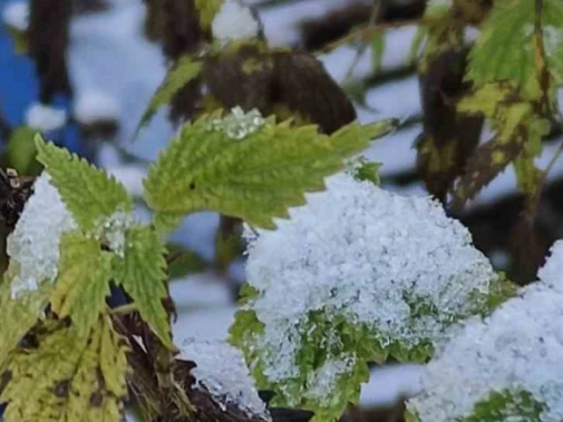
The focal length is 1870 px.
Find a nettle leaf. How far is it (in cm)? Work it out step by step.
Location: (249, 166)
Opposite edges: (145, 183), (382, 129)
Apparent size = sqrt((382 - 145)^2 + (183 - 129)^2) = 243 px
Real size: about 4.0 cm
Distance = focal length * real size / apparent size = 1870 * 4.0 / 243 = 30.8 cm
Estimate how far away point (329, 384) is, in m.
0.342
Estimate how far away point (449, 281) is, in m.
0.348
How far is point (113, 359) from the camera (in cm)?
30.8
